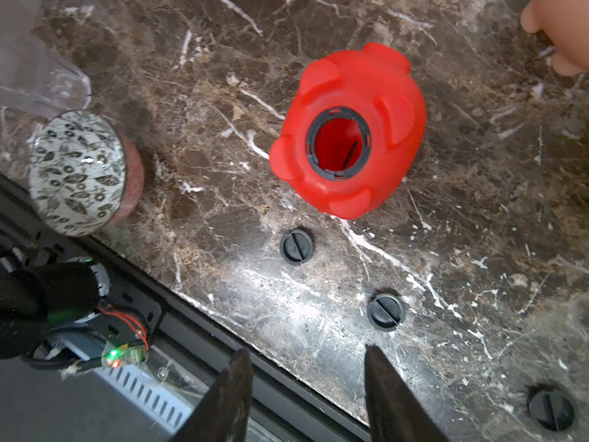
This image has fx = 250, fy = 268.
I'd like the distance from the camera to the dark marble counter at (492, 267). ~22.1 cm
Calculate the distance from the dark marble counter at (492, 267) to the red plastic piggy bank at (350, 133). ~18.1 cm
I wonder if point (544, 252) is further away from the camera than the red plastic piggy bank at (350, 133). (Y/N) Y
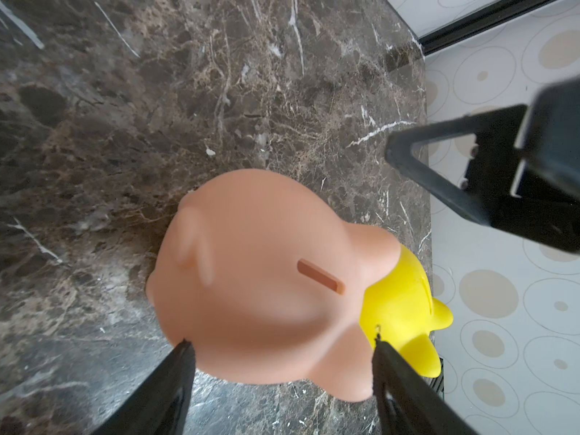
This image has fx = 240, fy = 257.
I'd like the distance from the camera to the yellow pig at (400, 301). ~19.0 cm
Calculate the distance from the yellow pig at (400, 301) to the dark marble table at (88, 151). ~22.2 cm
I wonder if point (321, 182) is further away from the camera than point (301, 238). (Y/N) Y
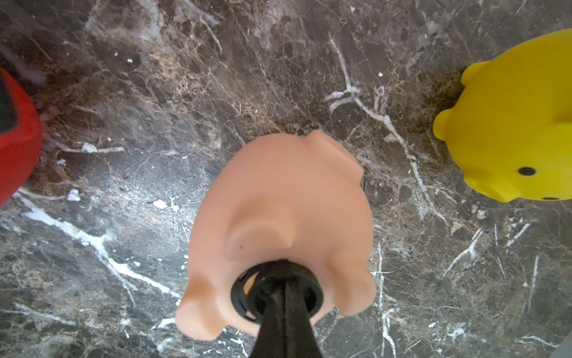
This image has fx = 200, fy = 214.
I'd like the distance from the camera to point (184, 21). ~14.8 cm
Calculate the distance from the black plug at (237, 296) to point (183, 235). ~11.1 cm
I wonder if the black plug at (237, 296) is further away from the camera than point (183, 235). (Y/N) N
